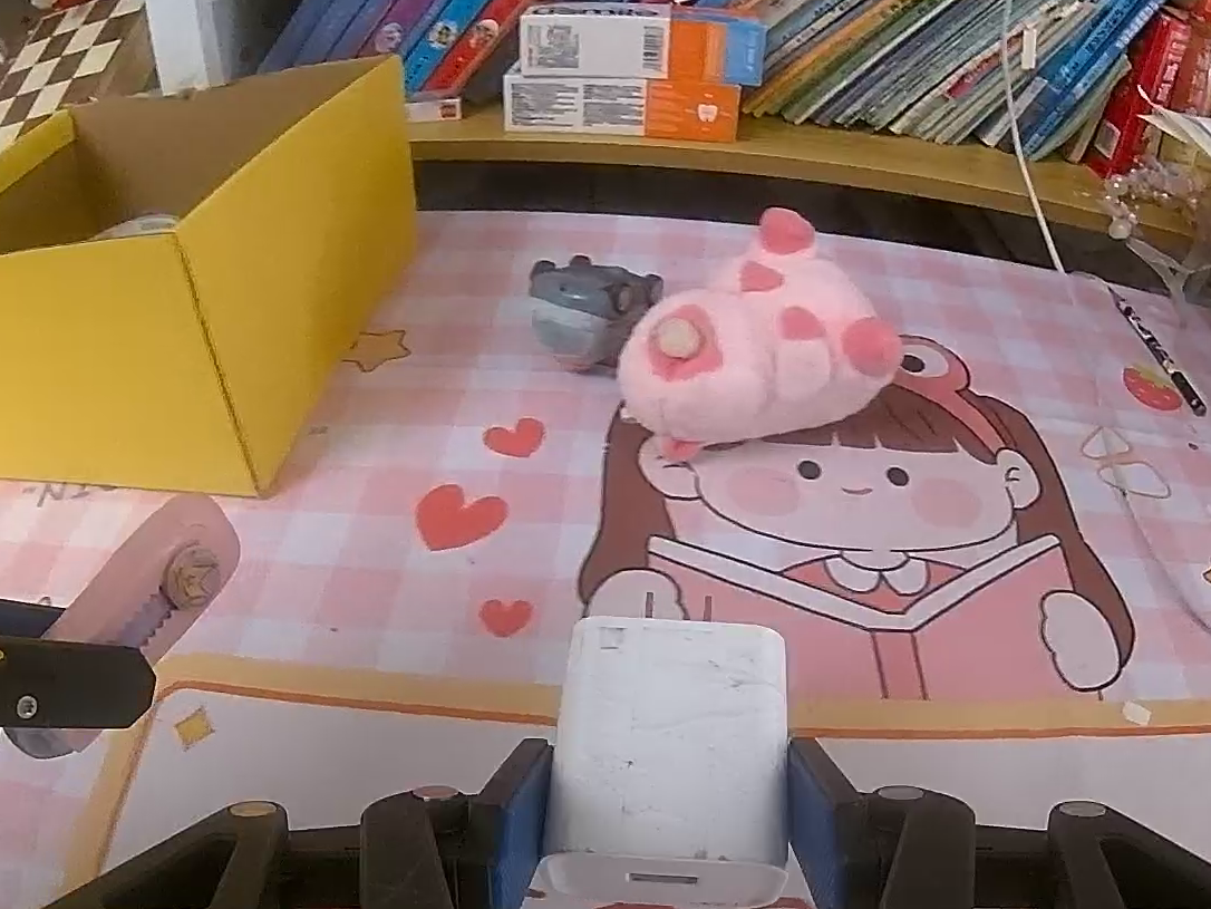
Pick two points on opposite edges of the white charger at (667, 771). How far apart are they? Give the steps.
Real size ≈ 5.0 cm
Edge pixels: (662, 902), (673, 620)
Size in pixels = sqrt((673 - 662)^2 + (902 - 620)^2) = 282 px
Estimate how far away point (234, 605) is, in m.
0.268
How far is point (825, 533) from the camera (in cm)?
30.5
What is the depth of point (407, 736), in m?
0.240
